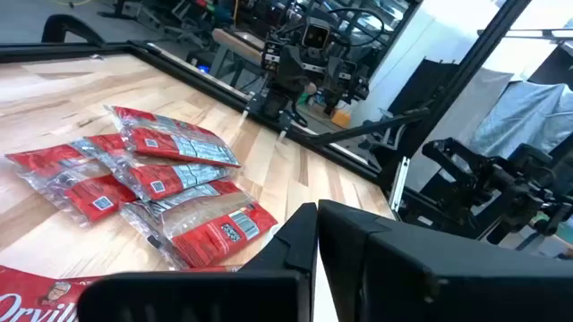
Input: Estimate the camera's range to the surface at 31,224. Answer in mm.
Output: 244 millimeters
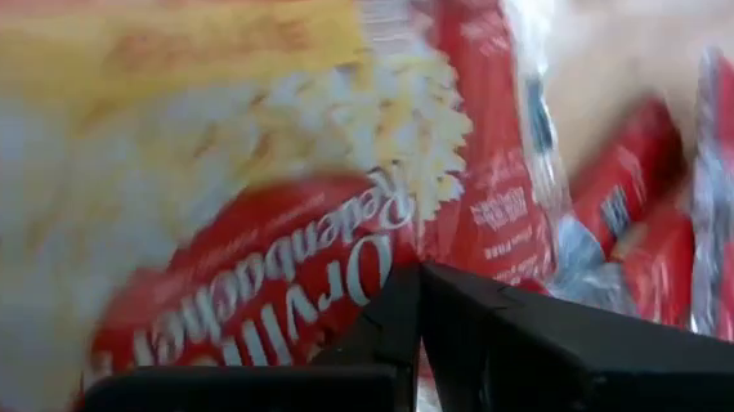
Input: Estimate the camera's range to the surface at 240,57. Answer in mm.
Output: 90 millimeters
